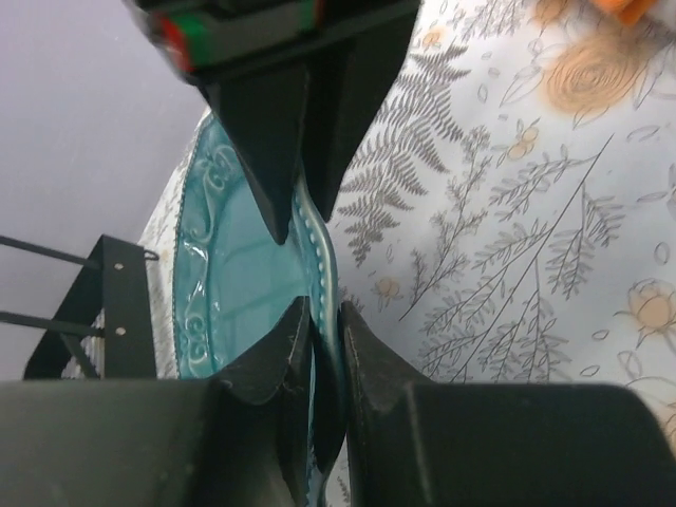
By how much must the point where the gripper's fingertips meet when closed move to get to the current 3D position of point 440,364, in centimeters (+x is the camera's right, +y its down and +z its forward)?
(5.9, 3.8, 6.5)

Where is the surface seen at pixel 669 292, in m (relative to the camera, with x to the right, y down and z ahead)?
(0.129, 0.013, 0.156)

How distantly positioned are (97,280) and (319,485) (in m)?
0.522

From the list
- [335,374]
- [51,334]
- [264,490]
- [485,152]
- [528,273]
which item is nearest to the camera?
[264,490]

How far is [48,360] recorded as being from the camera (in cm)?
57.1

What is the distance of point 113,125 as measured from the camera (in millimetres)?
549

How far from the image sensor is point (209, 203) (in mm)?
236

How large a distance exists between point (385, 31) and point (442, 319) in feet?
0.523

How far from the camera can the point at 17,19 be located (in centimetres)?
45.8

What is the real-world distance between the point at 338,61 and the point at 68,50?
540 millimetres

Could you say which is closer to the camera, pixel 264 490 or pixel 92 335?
pixel 264 490

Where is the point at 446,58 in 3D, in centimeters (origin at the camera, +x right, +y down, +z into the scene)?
(7.7, -13.2, 27.2)

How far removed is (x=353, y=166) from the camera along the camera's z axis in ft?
1.014

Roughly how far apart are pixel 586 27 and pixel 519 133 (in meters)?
0.060

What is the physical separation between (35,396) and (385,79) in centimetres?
10.4

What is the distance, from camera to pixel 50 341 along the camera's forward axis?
22.16 inches

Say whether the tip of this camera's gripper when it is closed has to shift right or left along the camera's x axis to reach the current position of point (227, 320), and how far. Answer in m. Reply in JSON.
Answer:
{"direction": "left", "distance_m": 0.057}

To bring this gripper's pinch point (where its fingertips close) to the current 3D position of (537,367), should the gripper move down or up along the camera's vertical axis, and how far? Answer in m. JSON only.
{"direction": "down", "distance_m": 0.030}

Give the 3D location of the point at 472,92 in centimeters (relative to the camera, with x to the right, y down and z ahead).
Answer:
(8.6, -10.0, 24.8)

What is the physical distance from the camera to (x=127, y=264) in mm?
479

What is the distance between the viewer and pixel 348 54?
9.7 centimetres

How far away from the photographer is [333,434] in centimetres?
11.4

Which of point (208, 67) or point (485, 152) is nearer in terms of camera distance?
point (208, 67)

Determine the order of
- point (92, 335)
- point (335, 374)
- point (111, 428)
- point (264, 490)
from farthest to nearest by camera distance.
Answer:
point (92, 335) → point (335, 374) → point (264, 490) → point (111, 428)

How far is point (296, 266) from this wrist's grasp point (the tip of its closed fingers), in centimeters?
3.0

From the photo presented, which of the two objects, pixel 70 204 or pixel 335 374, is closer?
pixel 335 374

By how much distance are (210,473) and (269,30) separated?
75mm
